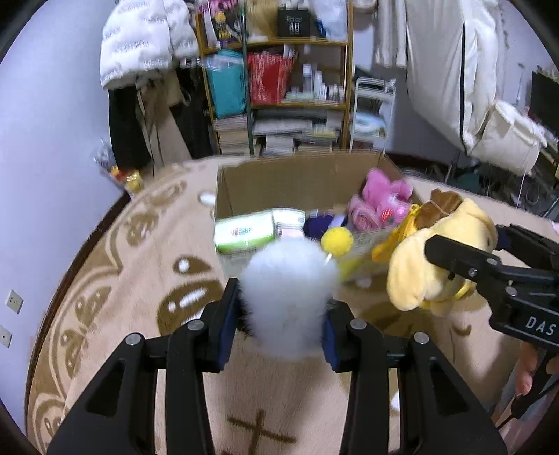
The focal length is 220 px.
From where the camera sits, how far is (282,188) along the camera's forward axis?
1.153 feet

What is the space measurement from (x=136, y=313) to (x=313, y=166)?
356 mm

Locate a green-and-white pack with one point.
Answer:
(244, 232)

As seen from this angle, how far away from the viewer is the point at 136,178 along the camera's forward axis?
3.204 feet

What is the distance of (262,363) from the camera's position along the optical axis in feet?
0.723

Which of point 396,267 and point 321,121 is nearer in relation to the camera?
point 396,267

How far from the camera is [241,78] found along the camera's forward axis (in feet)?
2.617

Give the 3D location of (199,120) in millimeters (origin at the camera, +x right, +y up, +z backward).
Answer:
(-430, 602, -1041)

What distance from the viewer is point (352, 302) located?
269 mm

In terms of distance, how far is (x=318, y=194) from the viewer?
1.200ft

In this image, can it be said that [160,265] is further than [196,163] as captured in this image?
No

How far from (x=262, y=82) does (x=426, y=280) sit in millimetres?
1042

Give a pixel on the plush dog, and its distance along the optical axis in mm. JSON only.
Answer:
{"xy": [407, 271], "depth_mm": 96}

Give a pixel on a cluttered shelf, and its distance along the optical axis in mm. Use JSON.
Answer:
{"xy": [279, 80], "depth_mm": 834}

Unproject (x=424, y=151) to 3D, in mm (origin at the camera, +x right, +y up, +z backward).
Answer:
(1028, 536, -1166)

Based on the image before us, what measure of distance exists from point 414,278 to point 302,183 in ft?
0.898

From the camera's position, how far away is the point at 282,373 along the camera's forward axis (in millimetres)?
212

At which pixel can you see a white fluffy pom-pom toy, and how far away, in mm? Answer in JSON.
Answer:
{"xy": [288, 297], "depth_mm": 87}

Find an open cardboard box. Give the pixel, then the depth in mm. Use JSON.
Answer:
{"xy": [290, 178], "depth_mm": 338}

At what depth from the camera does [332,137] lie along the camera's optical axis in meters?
1.031

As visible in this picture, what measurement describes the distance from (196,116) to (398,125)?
1229mm
